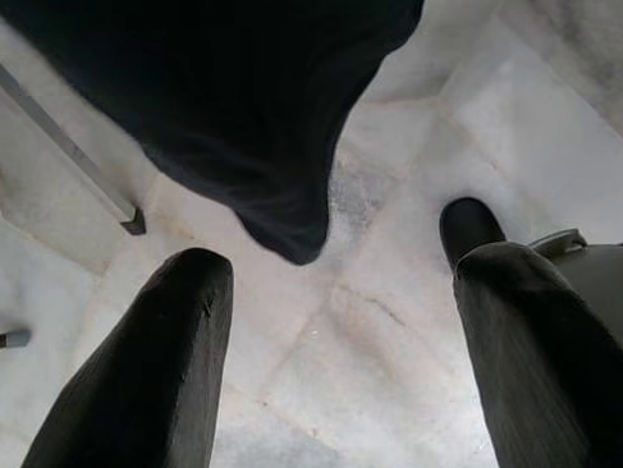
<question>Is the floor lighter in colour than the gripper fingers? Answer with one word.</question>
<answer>Yes</answer>
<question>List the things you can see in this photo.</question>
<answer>I can see two black gripper fingers, a dark hanging cloth, a pale tiled floor, a thin metal leg with a dark tip, a dark rounded object and part of a grey object.</answer>
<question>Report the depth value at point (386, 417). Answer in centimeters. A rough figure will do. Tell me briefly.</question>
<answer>Roughly 68 centimeters from the viewpoint.</answer>
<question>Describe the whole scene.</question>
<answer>The camera looks down past two black gripper fingers at a pale, stone-like tiled floor. A dark piece of fabric hangs into view from the top and comes to a point near the middle. A thin metal leg stands on the left, and part of a grey object shows at the right edge.</answer>
